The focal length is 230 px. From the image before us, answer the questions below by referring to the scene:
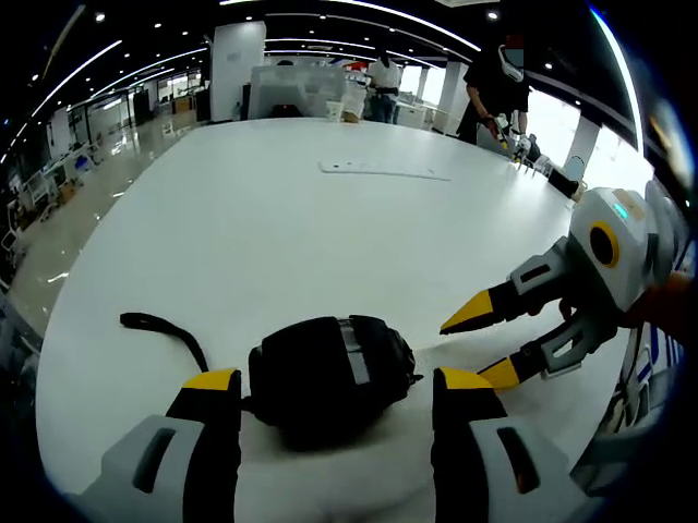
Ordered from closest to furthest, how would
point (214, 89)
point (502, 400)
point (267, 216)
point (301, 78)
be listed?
point (502, 400)
point (267, 216)
point (301, 78)
point (214, 89)

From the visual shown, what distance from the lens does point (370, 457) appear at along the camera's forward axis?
0.121 m

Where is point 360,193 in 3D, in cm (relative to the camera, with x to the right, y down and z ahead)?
(2.8, -12.0, 36.9)

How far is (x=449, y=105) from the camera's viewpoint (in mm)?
4169

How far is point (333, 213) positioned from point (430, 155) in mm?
514

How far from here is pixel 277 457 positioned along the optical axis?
0.374 ft

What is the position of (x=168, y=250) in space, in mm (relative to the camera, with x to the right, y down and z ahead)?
(-223, -20, 231)

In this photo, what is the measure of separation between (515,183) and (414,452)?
952 mm

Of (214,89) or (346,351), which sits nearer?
(346,351)

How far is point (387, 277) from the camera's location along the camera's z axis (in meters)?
0.243

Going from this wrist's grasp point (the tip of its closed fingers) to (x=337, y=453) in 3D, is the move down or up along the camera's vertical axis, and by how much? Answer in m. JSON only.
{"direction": "down", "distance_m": 0.074}

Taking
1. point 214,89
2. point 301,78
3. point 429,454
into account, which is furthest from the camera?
point 214,89

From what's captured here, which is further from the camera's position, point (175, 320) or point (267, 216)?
point (267, 216)

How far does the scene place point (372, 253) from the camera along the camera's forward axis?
0.876ft

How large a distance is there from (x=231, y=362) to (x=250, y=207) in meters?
0.225

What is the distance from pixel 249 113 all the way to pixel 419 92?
581.7cm

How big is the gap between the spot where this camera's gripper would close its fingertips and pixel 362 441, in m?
0.070

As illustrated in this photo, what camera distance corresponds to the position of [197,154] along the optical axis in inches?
18.62

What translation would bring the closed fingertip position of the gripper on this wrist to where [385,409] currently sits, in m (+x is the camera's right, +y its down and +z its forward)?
(0.028, 0.050, 0.032)

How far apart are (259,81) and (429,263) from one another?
1.101 meters

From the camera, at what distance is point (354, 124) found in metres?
0.809

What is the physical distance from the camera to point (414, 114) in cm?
296.9

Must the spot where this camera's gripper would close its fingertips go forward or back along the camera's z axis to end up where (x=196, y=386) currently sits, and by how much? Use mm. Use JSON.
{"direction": "back", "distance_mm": 39}

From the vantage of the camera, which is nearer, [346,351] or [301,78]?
[346,351]

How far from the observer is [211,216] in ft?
0.936

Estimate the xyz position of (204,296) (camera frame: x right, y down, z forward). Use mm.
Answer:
(-137, 31, 195)

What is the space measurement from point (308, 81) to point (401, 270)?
1.051m
